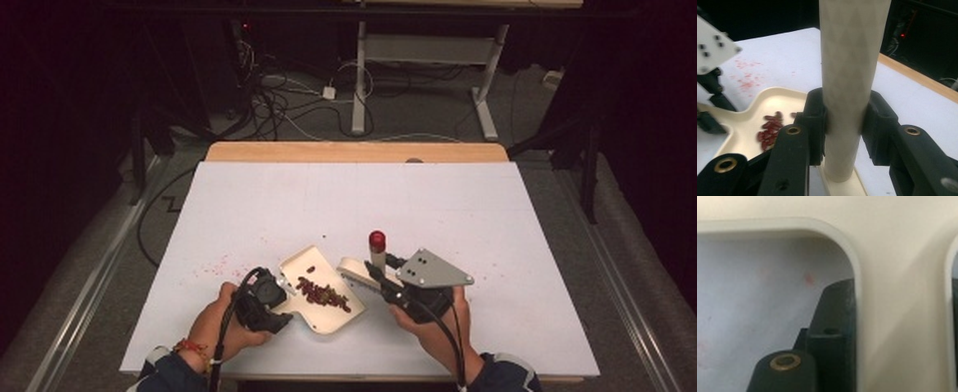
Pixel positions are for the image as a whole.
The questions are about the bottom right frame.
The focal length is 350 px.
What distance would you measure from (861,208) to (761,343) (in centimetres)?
5.3

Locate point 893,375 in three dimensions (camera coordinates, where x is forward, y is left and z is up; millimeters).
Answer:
(95, -19, -23)

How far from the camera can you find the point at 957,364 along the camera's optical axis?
8.4 cm

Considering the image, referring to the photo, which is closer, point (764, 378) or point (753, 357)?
point (764, 378)

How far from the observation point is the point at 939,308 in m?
0.10

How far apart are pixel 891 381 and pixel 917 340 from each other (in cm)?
1.4

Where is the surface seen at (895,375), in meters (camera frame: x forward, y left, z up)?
(0.095, -0.019, -0.023)

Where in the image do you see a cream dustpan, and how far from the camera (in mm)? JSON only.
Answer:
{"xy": [904, 228], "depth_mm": 101}

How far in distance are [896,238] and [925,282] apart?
16 millimetres

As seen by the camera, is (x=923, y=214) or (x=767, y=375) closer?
(x=767, y=375)

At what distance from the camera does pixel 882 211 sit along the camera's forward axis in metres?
0.10

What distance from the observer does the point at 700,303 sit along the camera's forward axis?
121mm

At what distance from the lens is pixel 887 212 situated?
0.337ft

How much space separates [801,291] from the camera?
0.12 meters

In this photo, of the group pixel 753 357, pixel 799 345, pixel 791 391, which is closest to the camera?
pixel 791 391

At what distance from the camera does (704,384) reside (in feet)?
0.39

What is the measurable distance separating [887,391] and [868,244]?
4.3cm

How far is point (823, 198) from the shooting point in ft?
0.35
